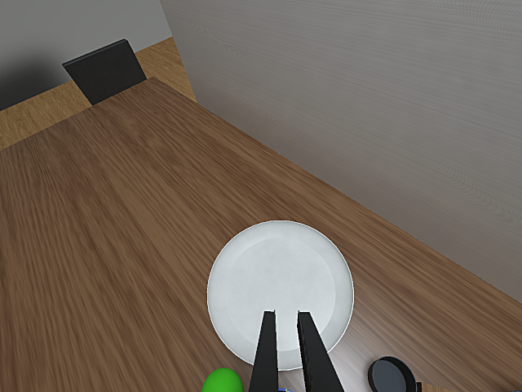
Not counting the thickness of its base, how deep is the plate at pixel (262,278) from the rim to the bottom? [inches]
~1.0 inches
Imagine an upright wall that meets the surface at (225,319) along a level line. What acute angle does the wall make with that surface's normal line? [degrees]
~28°
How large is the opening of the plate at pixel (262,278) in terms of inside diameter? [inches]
~9.5 inches
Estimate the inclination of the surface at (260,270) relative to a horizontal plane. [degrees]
~0°
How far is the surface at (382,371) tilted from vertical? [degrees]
~90°
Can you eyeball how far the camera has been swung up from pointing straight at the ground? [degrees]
~39°
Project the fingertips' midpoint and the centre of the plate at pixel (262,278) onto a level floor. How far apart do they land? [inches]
~4.5 inches
